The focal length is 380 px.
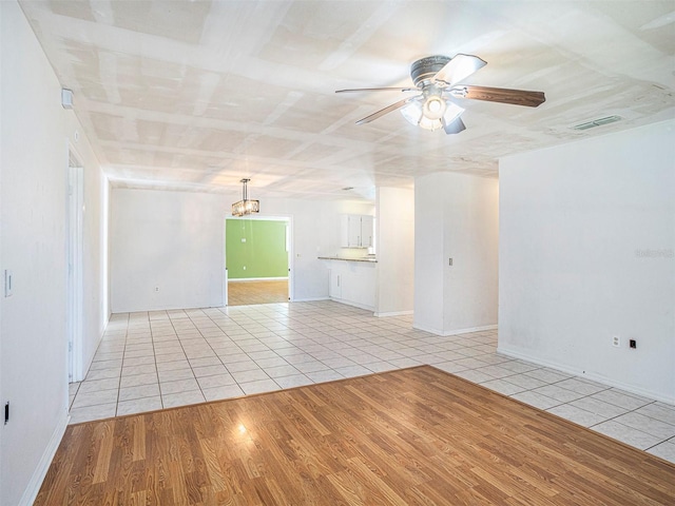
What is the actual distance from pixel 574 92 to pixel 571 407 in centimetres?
238

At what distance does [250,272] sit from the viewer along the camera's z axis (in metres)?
13.1

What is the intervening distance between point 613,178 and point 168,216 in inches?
282

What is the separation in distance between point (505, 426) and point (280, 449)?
1593 mm

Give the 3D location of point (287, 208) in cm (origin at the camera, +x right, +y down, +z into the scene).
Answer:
(-113, -101, 860)

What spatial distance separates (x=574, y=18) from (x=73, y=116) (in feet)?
11.2

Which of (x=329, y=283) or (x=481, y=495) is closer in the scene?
(x=481, y=495)

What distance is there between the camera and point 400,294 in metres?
7.02

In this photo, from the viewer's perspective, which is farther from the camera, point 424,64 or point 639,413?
point 639,413

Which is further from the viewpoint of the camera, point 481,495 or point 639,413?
point 639,413

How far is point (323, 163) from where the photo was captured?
4879 mm

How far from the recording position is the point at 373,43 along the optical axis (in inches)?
78.9

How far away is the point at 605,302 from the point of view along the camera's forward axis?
141 inches

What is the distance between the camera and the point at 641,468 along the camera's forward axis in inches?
86.8

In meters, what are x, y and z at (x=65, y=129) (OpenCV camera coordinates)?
(-1.95, -0.89, 2.75)

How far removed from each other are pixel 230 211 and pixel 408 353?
5192 millimetres

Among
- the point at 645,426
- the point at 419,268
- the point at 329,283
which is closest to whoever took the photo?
the point at 645,426

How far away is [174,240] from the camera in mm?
7660

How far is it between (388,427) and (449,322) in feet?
9.79

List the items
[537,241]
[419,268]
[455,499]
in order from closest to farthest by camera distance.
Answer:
[455,499] → [537,241] → [419,268]

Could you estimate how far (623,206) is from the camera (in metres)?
3.46

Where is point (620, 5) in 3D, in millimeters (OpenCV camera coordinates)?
(1256, -1097, 1697)

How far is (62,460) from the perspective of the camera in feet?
7.43
